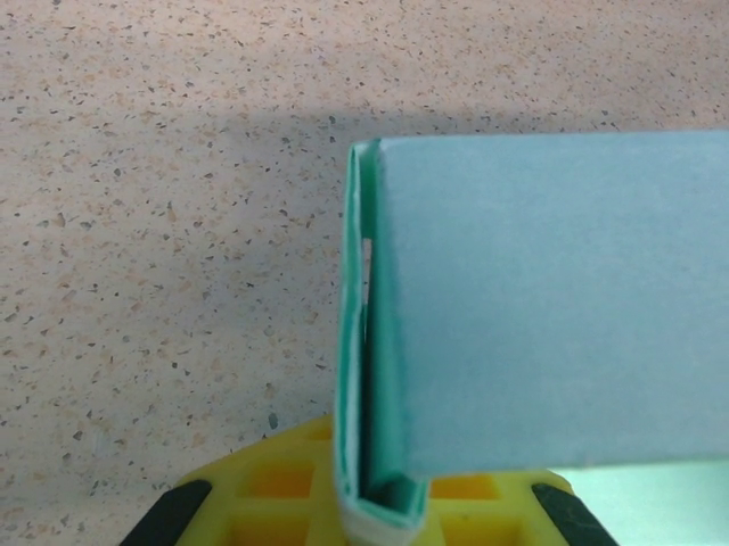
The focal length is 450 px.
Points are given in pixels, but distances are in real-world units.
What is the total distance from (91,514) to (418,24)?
278 mm

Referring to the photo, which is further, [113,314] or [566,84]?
[566,84]

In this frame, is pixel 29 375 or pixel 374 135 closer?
pixel 29 375

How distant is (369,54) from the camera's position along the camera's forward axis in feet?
0.784

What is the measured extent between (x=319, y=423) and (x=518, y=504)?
39 mm

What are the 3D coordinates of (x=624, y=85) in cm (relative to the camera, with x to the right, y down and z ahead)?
(16.6, -11.9, 28.0)

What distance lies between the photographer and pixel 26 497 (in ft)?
0.455

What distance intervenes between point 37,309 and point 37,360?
18 mm

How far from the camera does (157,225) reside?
0.588ft

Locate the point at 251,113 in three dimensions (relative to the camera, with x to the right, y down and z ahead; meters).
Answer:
(-0.053, -0.075, 0.208)

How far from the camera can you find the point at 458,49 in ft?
0.840

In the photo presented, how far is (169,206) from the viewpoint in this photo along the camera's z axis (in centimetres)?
18.3

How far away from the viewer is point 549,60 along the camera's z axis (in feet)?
0.892

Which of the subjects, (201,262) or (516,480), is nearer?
(516,480)

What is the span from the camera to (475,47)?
0.261m

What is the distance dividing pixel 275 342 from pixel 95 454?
70mm

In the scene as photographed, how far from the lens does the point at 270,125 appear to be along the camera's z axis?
0.208m
